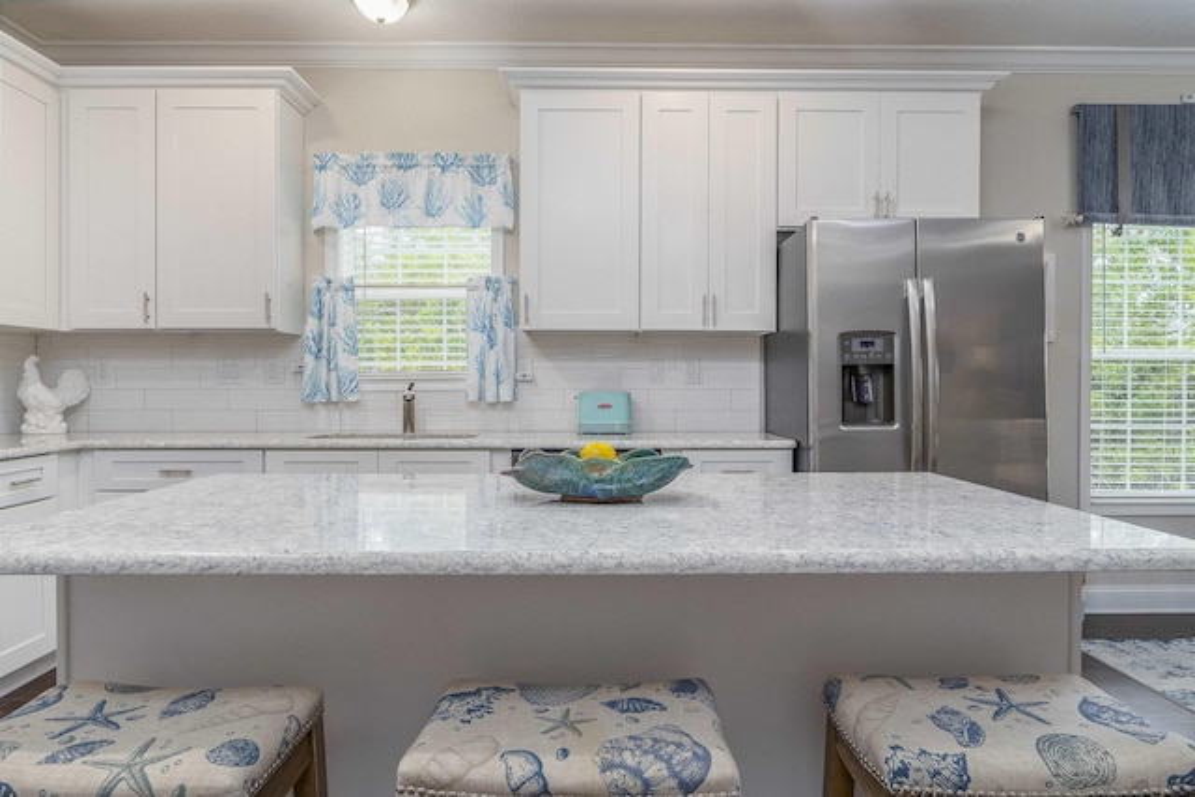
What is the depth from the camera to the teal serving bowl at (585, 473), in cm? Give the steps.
Opposite edges: (503, 472), (685, 470)
Actual size across the view ~ 32.2 cm
Size in pixels = sqrt((685 - 503)**2 + (472 - 470)**2) = 182 px
Focal length ~ 800 px
Depth = focal length * actual size / size in pixels = 800 * 32.2 / 182 = 141.5 cm
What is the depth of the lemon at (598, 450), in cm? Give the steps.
Opposite edges: (580, 450), (617, 452)
Actual size across the view ~ 7.0 cm
Size in pixels = sqrt((617 - 580)**2 + (452 - 450)**2) = 37 px
Depth = focal length * actual size / size in pixels = 800 * 7.0 / 37 = 151.4 cm
